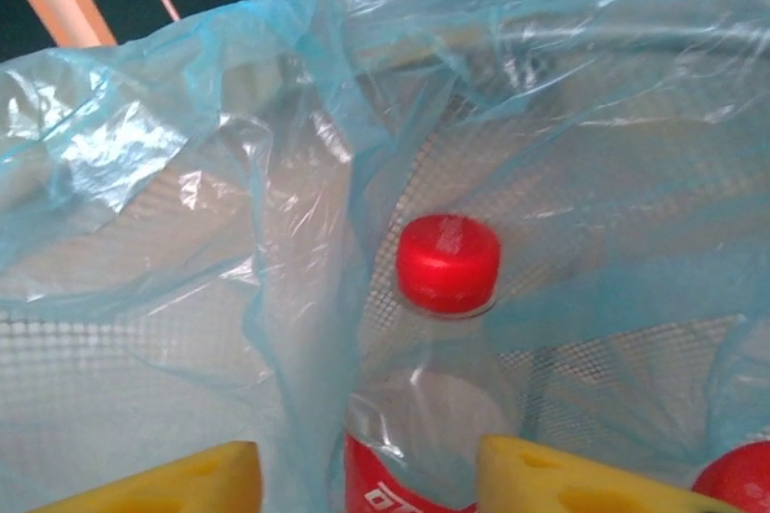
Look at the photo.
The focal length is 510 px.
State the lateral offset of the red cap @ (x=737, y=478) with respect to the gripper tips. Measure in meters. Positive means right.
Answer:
0.064
